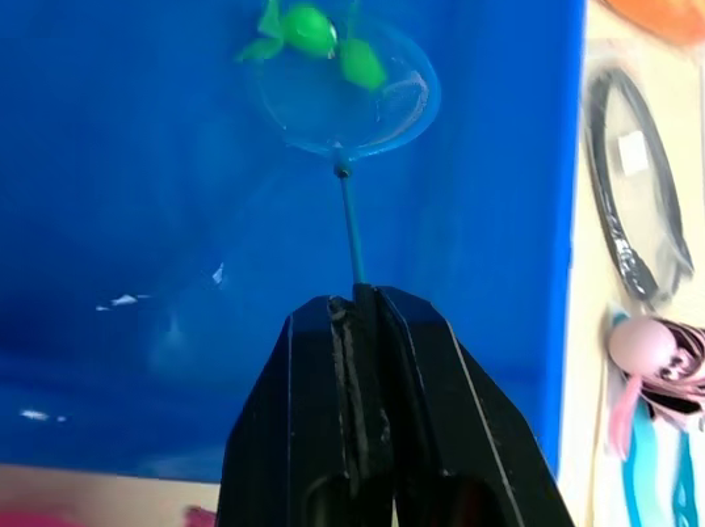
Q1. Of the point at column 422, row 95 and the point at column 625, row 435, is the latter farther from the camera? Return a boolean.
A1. true

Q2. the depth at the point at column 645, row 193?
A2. roughly 43.6 centimeters

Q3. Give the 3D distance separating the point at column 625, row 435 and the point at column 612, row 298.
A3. roughly 9.8 centimeters

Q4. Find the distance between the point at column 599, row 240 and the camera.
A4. roughly 38.1 centimeters

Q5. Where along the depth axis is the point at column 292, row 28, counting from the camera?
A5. roughly 17.9 centimeters

